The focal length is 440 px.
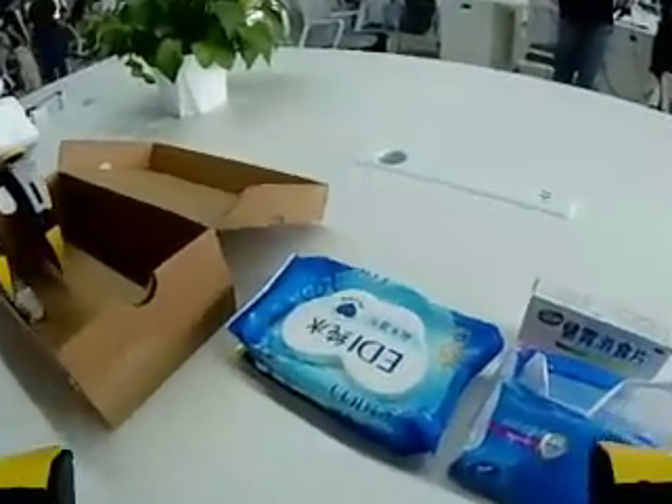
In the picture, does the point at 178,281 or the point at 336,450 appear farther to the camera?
the point at 178,281

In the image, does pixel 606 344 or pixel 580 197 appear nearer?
pixel 606 344

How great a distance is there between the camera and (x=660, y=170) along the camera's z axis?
1.809ft

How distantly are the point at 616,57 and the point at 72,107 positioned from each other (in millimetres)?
2880

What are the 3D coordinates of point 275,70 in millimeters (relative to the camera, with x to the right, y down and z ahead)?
(-154, -468, 1055)

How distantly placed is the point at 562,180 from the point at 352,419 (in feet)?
1.445

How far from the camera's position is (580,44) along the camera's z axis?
220.0 cm

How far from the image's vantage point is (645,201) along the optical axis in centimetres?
48.2

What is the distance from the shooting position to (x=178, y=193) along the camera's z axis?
50.2 cm

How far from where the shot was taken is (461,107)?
74.9 cm

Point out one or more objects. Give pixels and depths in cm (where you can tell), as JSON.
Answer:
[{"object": "potted plant", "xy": [183, 30], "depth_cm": 67.4}, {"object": "blue wipes pack", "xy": [361, 348], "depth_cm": 29.5}, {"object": "blue pouch", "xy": [549, 436], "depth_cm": 20.8}, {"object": "shoe box", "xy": [151, 260]}, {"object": "tissue box", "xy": [595, 333], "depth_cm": 26.7}, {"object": "table", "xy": [497, 143], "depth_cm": 62.5}]

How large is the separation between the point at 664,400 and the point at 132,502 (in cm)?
33.9

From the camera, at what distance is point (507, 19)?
8.939 ft

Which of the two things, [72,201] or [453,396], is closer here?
[453,396]

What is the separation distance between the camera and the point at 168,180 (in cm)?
54.1

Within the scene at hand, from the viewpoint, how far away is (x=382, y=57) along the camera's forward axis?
1.091 metres

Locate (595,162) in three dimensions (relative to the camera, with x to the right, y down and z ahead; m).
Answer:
(0.390, -0.137, 0.572)

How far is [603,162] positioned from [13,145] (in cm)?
74.1
